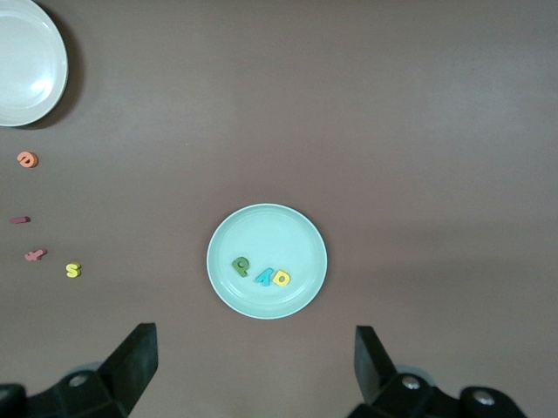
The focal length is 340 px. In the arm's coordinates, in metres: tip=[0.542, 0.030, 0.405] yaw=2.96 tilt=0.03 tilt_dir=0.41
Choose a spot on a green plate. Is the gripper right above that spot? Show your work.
Green plate: pixel (302, 234)
Going straight down, the gripper lands at: (278, 214)
Error right in the image ≈ 0.039 m
Error up in the image ≈ -0.035 m
Image right, in the arm's axes = (cos(yaw), sin(yaw)) = (cos(2.96), sin(2.96)) = (-0.984, 0.181)
Image up, in the arm's axes = (-sin(yaw), cos(yaw)) = (-0.181, -0.984)
Move = error right × image right + error up × image up = 0.039 × (-0.984, 0.181) + (-0.035) × (-0.181, -0.984) = (-0.032, 0.041) m
Target = tip + move = (0.542, 0.030) + (-0.032, 0.041) = (0.510, 0.071) m
Length of the move = √((-0.032)² + 0.041²) = 0.052 m
Lined up (within 0.02 m)? 0.052 ≥ 0.02, so no
